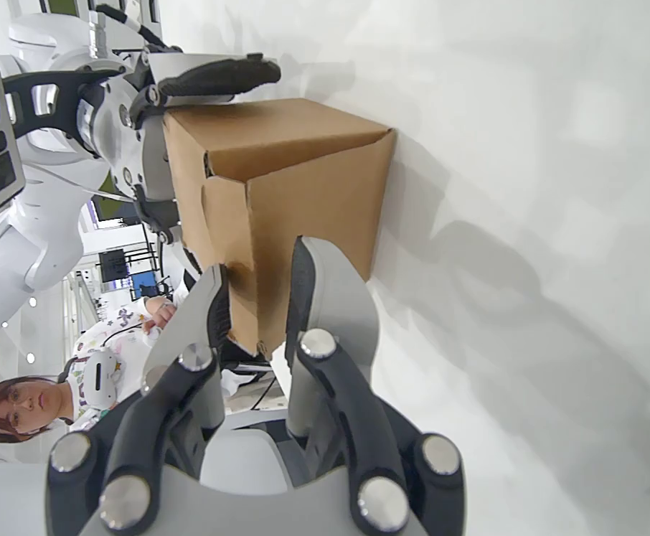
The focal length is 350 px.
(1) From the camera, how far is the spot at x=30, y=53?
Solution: 0.230 m
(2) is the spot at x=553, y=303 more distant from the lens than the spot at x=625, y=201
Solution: Yes
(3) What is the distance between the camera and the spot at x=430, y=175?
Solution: 0.136 m
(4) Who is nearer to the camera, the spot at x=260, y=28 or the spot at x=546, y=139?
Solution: The spot at x=546, y=139
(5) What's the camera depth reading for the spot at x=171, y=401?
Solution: 0.072 m
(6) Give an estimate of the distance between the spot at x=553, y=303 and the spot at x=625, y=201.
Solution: 0.034 m
